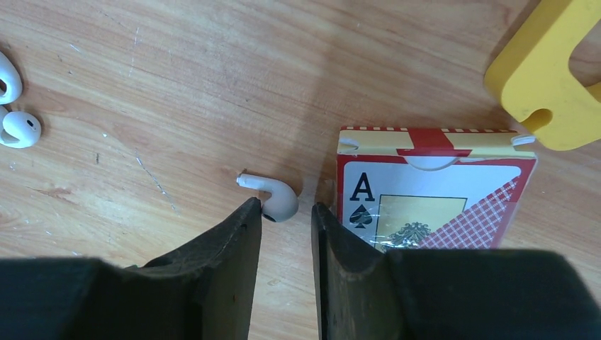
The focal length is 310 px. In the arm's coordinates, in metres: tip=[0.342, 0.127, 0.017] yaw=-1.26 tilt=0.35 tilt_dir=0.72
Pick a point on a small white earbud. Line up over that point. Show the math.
Small white earbud: at (281, 205)
Where the gripper would land: (285, 205)
Offset right in the picture: about -0.002 m
Offset up in the picture: about 0.001 m
Picture right, in the arm's axes = (cos(yaw), sin(yaw)) = (cos(-1.26), sin(-1.26)) = (0.306, -0.952)
Picture up, in the arm's axes = (-sin(yaw), cos(yaw)) = (0.952, 0.306)
Move = offset right * picture right + offset up * picture up = -0.002 * (0.306, -0.952) + 0.001 * (0.952, 0.306) = (0.000, 0.002) m
Goal = tip + move = (0.342, 0.127) + (0.000, 0.002) = (0.342, 0.129) m
Distance to move = sqrt(0.000^2 + 0.002^2) = 0.002 m
Lined up already (within 0.02 m)? 0.002 < 0.02, so yes
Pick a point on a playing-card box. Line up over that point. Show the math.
Playing-card box: at (431, 183)
Where the gripper would land: (285, 205)
Offset right in the picture: about 0.058 m
Offset up in the picture: about 0.032 m
Picture right, in the arm's axes = (cos(yaw), sin(yaw)) = (cos(-1.26), sin(-1.26)) = (0.306, -0.952)
Picture up, in the arm's axes = (-sin(yaw), cos(yaw)) = (0.952, 0.306)
Move = offset right * picture right + offset up * picture up = 0.058 * (0.306, -0.952) + 0.032 * (0.952, 0.306) = (0.048, -0.045) m
Goal = tip + move = (0.342, 0.127) + (0.048, -0.045) = (0.390, 0.082) m
Distance to move = sqrt(0.048^2 + (-0.045)^2) = 0.066 m
Lined up already (within 0.02 m)? 0.066 >= 0.02, so no
